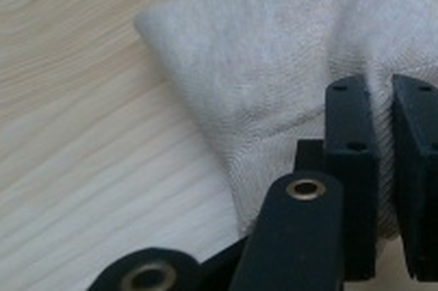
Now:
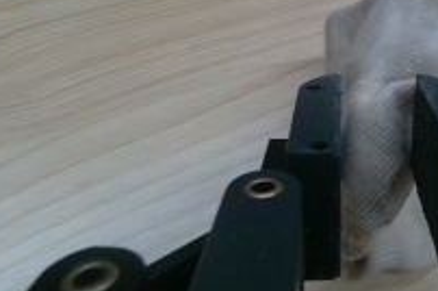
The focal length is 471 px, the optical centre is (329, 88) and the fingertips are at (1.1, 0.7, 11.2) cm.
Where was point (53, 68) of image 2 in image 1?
[89, 18]
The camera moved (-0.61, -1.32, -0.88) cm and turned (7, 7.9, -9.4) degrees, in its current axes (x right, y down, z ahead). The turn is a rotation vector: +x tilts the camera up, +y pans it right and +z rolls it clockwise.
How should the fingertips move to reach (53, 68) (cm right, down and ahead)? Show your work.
Match in image 1: (89, 18)
Lens distortion: small
Corrected for the turn = (89, 18) rotated by (-7, -7.9, 9.4) degrees = (17, 26)
Parallax in y = 26 - 68 = -42 px
Pixels from centre = 26 - 88 = -62 px
Depth = (focal length × move down - pixels from centre × move ahead) / parallax = (471 × (-1.32) - (-62) × (-0.88)) / (-42) = (-621.72 - 54.56) / (-42) = -676.28 / (-42) = 16.1 cm
Right of the camera = (x - centre x) × depth / focal length = (53 - 329) × 16.1 / 471 = -9.4 cm
Down from the camera = (y - centre y) × depth / focal length = (68 - 88) × 16.1 / 471 = -0.7 cm
Offset = (right, down, depth) - fingertips = (-9.4, -0.7, 16.1) - (1.1, 0.7, 11.2) = (-10.5, -1.4, 4.9) cm
Between the fingers? no
